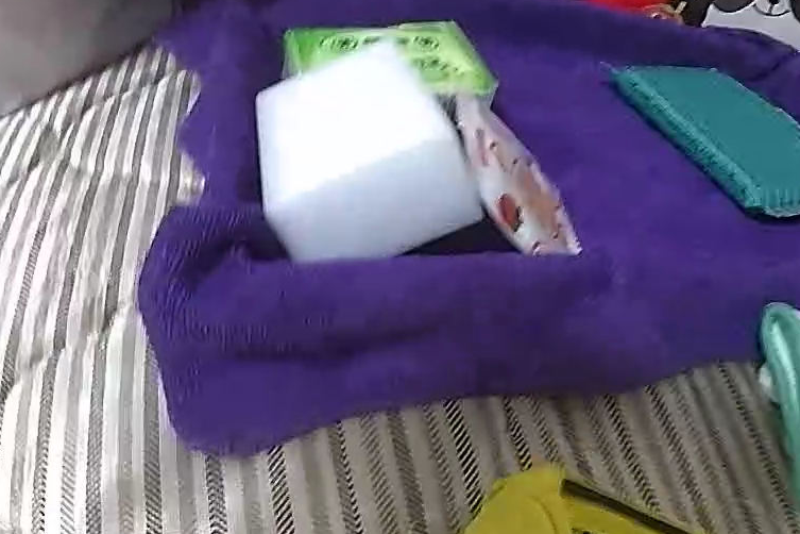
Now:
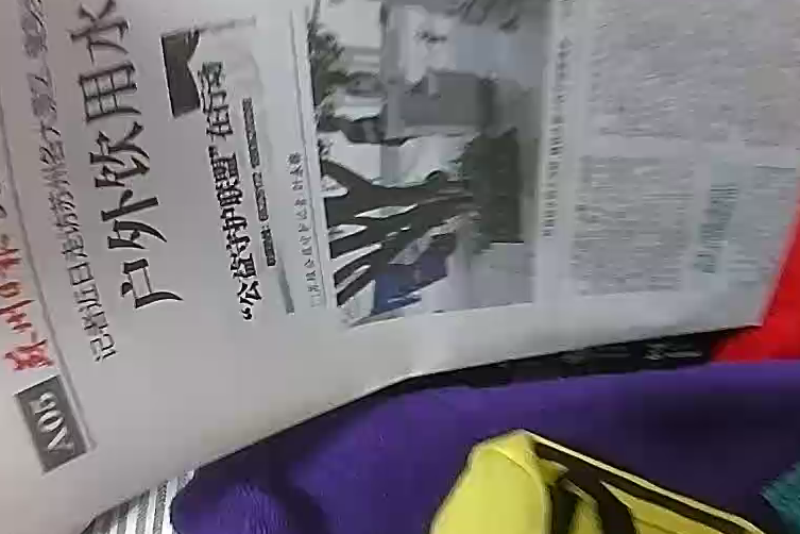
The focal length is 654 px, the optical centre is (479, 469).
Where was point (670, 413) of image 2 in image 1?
[527, 17]
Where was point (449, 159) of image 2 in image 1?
out of view
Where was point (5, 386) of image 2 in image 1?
out of view
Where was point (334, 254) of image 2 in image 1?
out of view
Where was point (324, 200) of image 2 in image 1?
out of view
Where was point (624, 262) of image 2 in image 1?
out of view
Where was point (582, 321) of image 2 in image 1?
out of view
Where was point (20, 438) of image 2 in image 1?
out of view
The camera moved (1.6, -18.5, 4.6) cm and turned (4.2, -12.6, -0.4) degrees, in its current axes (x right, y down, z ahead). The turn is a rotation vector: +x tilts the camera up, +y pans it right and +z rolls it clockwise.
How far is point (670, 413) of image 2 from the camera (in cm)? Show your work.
In image 1: (527, 17)
Lens distortion: too large to triangulate
Depth by eye ~ 22.8 cm
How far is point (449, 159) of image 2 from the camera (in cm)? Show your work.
In image 1: out of view, so can't triangulate
Depth by eye ~ 16.0 cm
